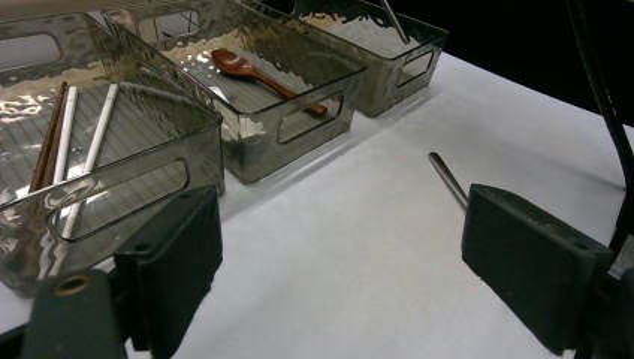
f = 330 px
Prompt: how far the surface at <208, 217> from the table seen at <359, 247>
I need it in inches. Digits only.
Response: 7.4

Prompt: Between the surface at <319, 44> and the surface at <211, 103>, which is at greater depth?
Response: surface at <319, 44>

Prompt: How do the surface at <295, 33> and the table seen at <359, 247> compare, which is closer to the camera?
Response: table seen at <359, 247>

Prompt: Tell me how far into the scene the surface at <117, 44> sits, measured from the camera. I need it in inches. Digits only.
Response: 13.0

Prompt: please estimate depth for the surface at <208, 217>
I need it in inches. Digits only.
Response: 3.5

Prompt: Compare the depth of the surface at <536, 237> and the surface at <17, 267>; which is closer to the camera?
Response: surface at <536, 237>

